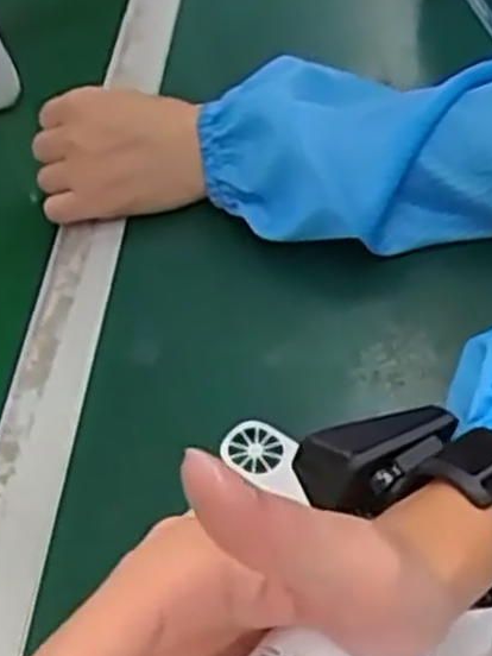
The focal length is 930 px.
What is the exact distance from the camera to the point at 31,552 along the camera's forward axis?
43.1 centimetres

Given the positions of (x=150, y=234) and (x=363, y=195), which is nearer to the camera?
(x=363, y=195)

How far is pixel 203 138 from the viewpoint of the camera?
54.6 centimetres

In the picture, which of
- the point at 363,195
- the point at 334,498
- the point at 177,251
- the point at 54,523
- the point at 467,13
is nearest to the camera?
the point at 334,498

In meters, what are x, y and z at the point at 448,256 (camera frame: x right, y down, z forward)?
(0.117, -0.042, 0.527)

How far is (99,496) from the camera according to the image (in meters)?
0.445

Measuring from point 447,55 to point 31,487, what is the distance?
386 millimetres

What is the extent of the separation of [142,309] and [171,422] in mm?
89

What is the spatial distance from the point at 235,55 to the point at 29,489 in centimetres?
40.7

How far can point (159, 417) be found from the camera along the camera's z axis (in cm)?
47.0

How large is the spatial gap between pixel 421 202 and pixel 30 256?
1.115 ft

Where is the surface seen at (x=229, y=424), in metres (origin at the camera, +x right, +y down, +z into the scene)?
(-0.008, 0.048, 0.466)

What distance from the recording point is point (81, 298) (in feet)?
1.787

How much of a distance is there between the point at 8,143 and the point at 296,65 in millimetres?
258

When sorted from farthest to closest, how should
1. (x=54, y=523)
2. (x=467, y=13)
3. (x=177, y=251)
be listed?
(x=467, y=13), (x=177, y=251), (x=54, y=523)

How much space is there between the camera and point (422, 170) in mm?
504

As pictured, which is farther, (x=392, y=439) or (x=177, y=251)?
(x=177, y=251)

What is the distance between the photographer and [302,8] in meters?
0.731

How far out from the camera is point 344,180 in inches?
19.47

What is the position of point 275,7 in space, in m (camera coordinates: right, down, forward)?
(0.023, -0.255, 0.735)

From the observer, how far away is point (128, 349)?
0.508 meters

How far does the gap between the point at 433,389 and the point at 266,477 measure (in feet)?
0.320

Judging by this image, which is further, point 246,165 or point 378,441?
point 246,165
